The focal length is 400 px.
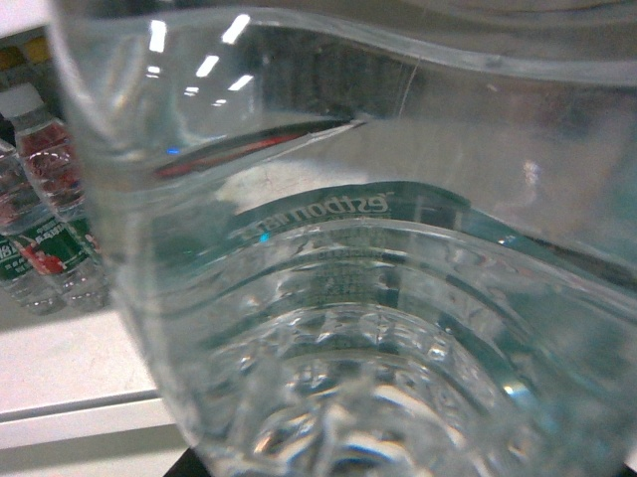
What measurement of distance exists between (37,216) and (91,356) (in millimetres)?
144

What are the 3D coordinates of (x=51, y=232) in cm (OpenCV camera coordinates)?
(-25.1, -1.5, 36.4)

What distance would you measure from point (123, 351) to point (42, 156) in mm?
191

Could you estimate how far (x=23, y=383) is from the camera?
388 millimetres

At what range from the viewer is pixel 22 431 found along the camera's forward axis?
0.35 meters

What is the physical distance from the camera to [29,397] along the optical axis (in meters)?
0.37

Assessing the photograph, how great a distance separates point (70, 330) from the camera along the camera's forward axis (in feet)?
1.42

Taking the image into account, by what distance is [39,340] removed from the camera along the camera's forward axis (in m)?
0.43

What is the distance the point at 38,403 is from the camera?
0.36 m

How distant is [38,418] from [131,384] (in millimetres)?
87

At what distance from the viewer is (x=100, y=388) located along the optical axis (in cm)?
36.2

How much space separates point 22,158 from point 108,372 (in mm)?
203

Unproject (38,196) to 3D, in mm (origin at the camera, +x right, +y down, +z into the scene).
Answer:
(-251, -46, 348)

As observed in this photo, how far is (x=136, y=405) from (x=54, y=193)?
0.643 ft

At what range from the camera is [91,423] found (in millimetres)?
346

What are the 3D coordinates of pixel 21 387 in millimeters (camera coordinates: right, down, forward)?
(-294, 135, 385)

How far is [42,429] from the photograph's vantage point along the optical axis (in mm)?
352
